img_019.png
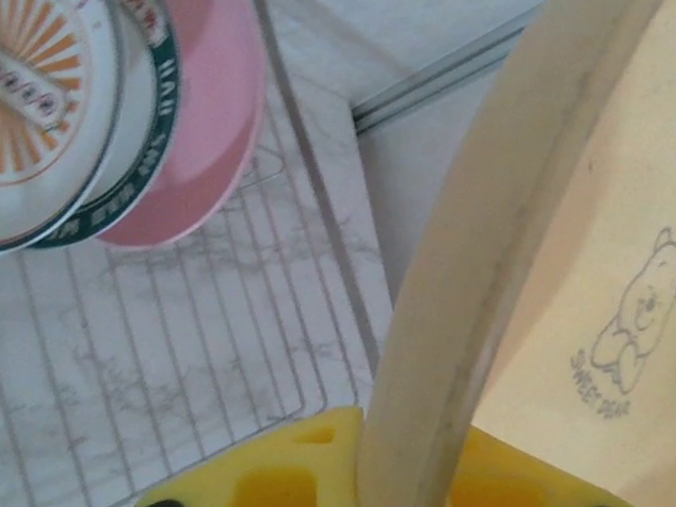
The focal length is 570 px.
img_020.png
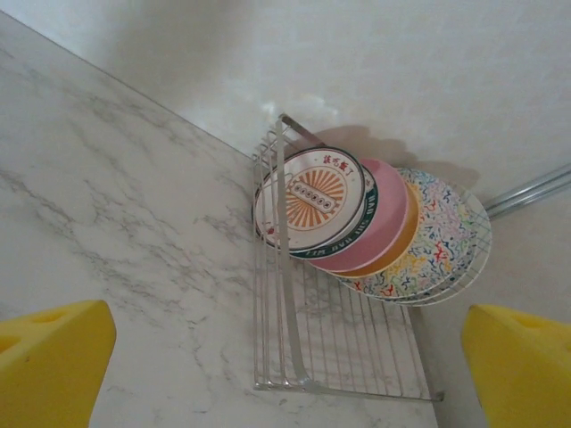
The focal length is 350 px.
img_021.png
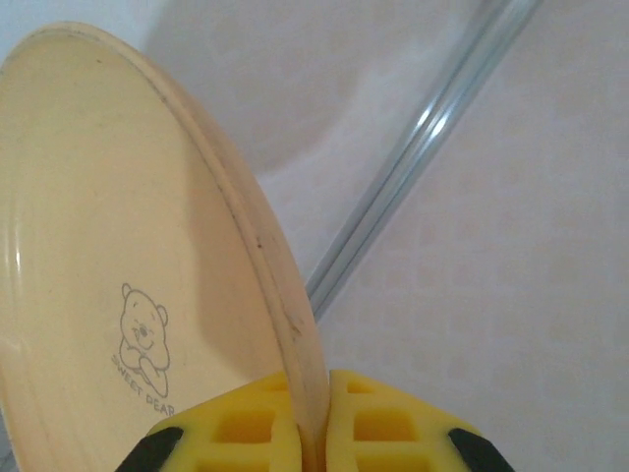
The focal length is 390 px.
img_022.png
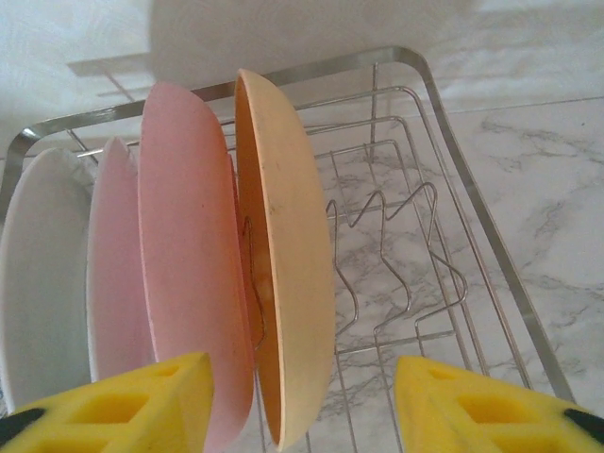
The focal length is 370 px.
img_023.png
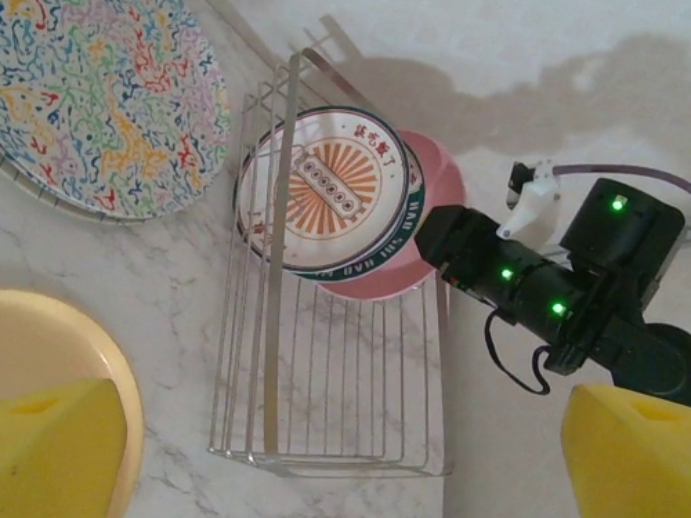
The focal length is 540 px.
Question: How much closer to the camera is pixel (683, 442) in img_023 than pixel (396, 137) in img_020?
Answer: 540 millimeters.

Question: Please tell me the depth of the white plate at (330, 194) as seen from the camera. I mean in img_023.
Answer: 530 millimeters.

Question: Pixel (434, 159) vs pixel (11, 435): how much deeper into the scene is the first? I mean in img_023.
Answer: 489 millimeters.

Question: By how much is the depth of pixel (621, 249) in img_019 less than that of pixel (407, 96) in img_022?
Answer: 227 millimeters.

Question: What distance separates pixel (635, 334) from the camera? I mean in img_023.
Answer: 366 millimeters.

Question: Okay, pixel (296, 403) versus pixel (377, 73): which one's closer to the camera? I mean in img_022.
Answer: Pixel (296, 403).

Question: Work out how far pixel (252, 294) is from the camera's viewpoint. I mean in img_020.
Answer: 487 millimeters.

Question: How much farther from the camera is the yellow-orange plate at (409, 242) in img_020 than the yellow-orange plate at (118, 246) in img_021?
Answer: 356 millimeters.

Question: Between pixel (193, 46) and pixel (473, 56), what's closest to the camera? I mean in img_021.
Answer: Pixel (193, 46).

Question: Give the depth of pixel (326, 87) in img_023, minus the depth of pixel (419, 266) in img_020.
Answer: 102 millimeters.

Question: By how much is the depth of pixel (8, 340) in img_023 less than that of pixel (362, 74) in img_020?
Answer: 156 millimeters.

